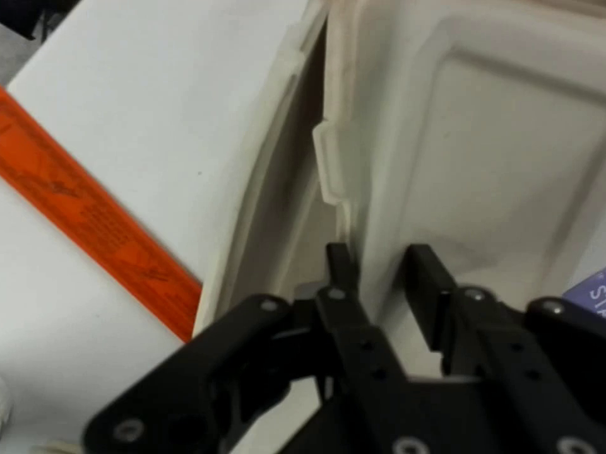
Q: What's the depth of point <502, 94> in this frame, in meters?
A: 0.148 m
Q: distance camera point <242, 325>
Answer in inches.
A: 4.4 in
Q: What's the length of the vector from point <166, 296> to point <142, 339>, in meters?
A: 0.037 m
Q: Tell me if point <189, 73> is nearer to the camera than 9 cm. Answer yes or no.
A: No
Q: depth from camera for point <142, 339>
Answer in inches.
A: 10.3 in
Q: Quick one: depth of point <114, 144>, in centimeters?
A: 21.4 cm
